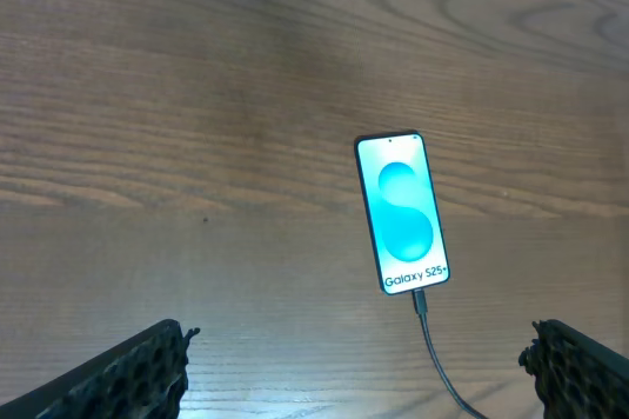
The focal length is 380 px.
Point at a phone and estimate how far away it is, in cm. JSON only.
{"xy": [392, 153], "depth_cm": 39.1}
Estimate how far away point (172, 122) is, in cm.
34.0
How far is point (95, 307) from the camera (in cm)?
30.7
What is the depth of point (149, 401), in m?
0.084
